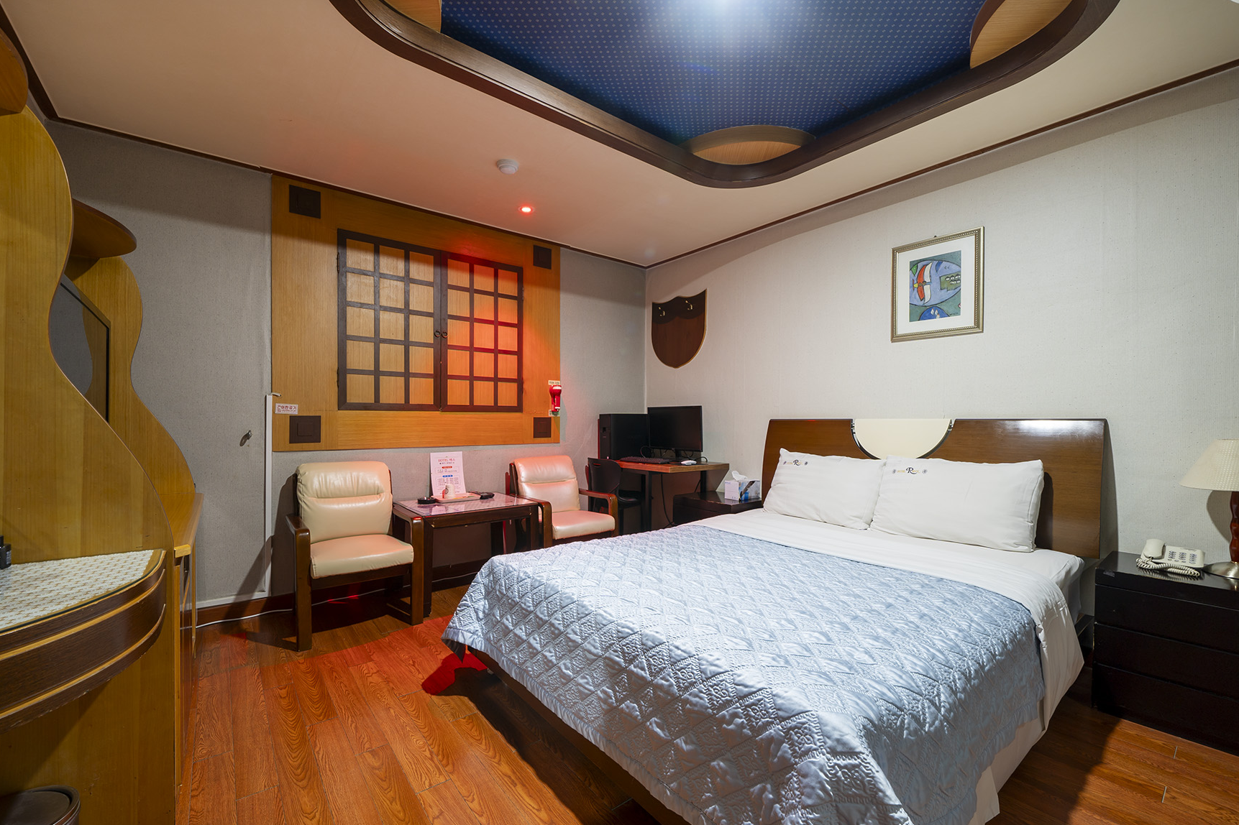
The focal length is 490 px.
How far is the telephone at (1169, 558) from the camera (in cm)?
188.0
